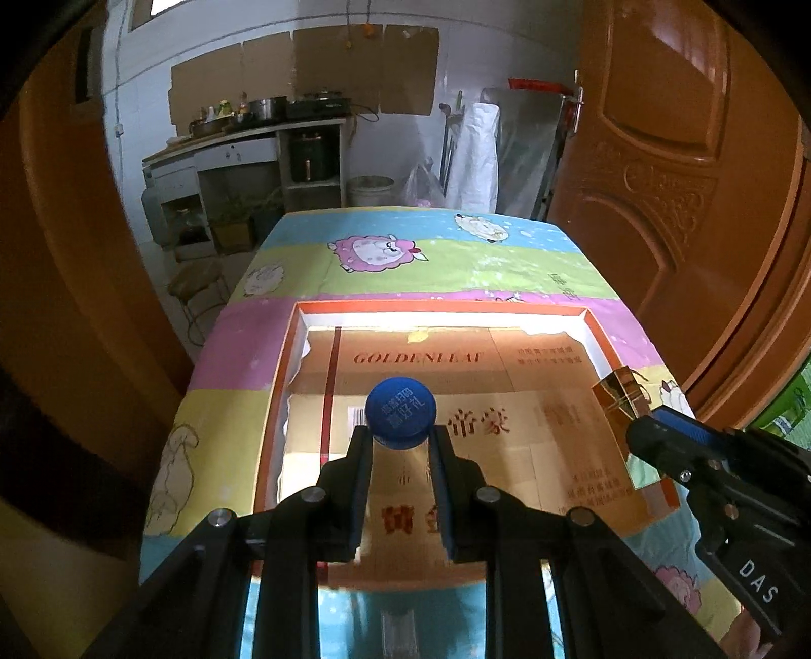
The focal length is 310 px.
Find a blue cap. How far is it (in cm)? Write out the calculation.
Pixel: (401, 410)
Edge pixels: (400, 377), (400, 449)
Span in pixels = 449 - 377 = 72 px
True span: about 2.9 cm
Distance from the camera = focal length * true span / span in pixels = 310 * 2.9 / 72 = 12.5 cm
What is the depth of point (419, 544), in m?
0.168
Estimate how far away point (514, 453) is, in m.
0.209
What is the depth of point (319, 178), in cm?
144.2
